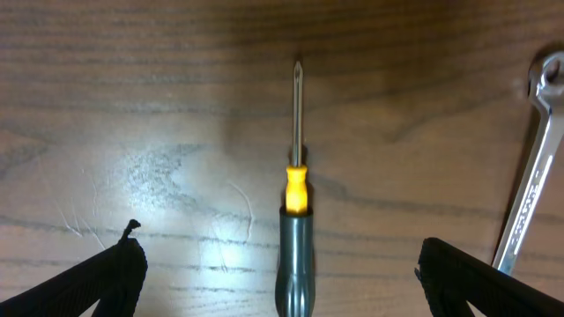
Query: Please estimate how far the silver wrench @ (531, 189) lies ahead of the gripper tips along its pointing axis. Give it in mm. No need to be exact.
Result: That'd be 65 millimetres.
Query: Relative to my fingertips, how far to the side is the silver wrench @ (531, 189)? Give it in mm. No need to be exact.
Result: 140 millimetres to the right.
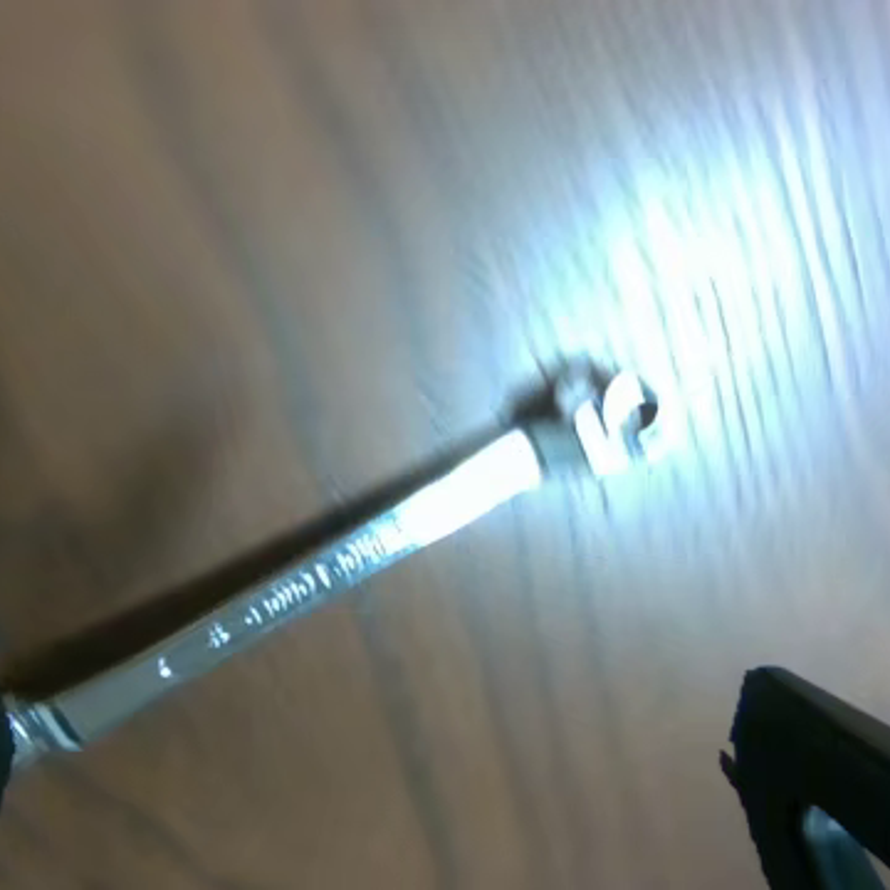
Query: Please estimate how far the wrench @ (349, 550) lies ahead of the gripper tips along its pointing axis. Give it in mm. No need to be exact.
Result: That'd be 67 millimetres.
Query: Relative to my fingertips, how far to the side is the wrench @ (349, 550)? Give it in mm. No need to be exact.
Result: 3 millimetres to the left.
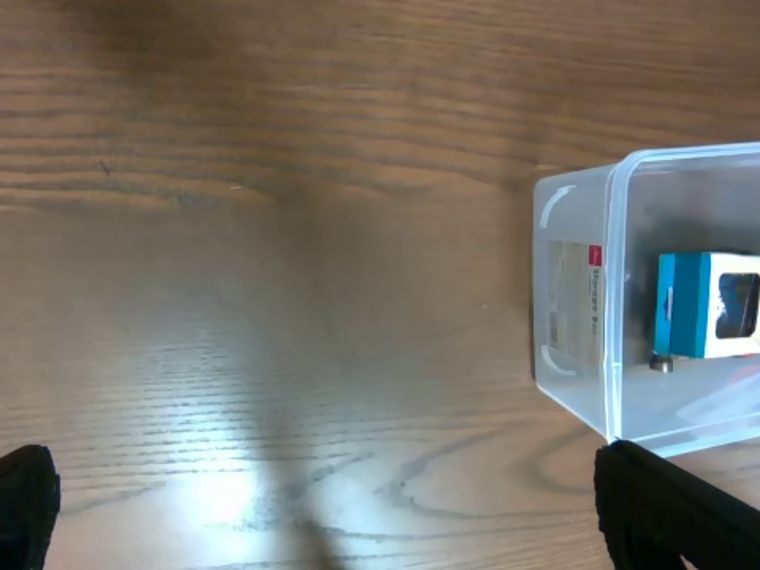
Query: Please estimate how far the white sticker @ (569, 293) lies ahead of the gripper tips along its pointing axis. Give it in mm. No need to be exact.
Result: That'd be 233 millimetres.
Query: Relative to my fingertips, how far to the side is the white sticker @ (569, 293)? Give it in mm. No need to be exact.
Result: 147 millimetres to the right.
